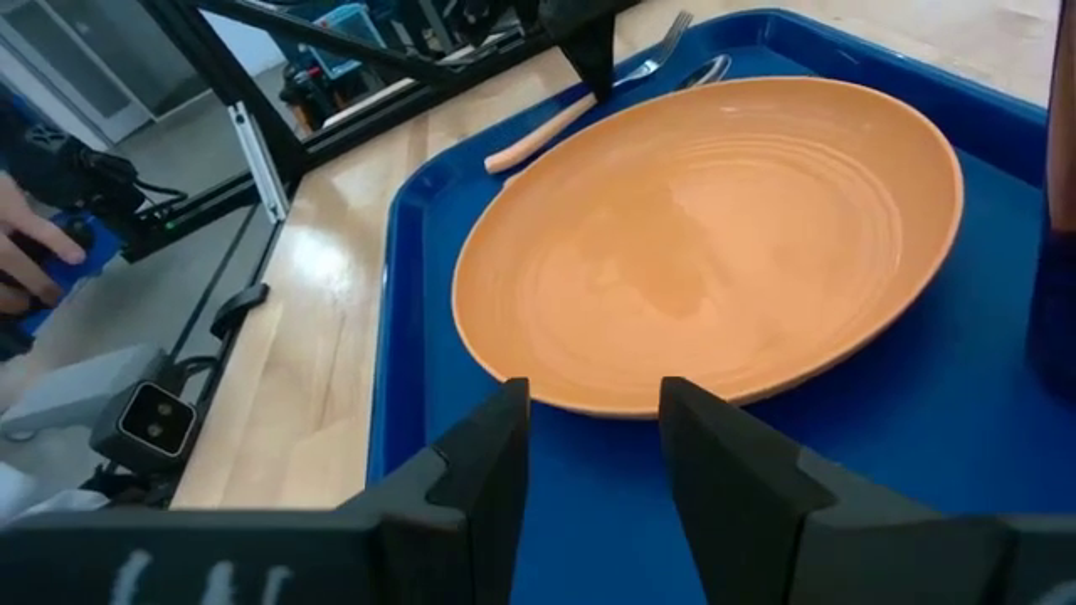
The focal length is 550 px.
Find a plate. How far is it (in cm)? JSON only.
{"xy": [715, 241], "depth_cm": 27.8}
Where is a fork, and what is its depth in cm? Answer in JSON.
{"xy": [525, 143], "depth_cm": 44.0}
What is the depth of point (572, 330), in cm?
27.3
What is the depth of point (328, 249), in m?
0.487
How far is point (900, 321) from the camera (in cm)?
22.3
